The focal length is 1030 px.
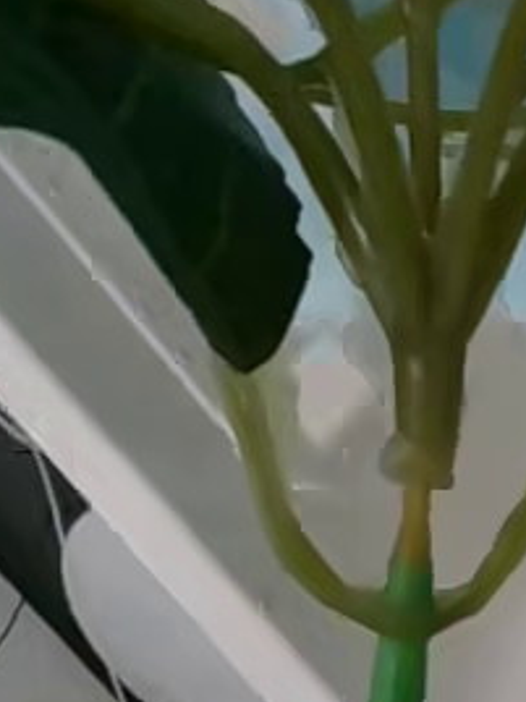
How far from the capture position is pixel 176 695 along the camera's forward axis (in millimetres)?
1753

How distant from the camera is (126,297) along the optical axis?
0.172m

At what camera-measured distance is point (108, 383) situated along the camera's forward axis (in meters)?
0.165

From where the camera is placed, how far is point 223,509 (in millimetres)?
168

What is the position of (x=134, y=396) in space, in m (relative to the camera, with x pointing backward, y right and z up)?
(-0.167, -0.020, -0.008)

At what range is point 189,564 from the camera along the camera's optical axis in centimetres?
16.7

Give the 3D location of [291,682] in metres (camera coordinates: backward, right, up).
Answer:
(-0.170, 0.005, -0.056)

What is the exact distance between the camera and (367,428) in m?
0.188

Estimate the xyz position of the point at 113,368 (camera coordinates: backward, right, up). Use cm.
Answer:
(-16.6, -2.3, -0.3)

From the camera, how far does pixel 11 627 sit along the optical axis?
1.761 m

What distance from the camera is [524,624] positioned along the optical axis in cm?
17.5

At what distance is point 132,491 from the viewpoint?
0.540 feet
